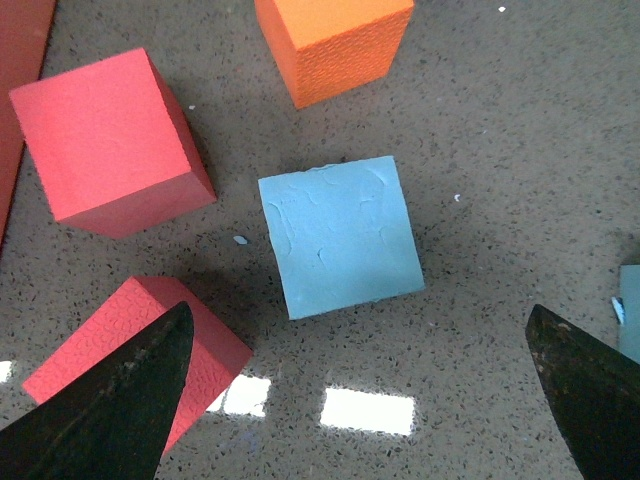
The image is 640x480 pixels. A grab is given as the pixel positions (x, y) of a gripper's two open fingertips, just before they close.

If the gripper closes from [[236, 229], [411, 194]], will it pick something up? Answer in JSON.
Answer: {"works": true}

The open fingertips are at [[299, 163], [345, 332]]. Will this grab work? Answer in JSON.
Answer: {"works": true}

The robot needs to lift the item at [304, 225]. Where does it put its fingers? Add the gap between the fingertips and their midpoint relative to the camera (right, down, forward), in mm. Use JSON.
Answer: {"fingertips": [[251, 261], [412, 227]], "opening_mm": 81, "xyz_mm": [7, -1, 195]}

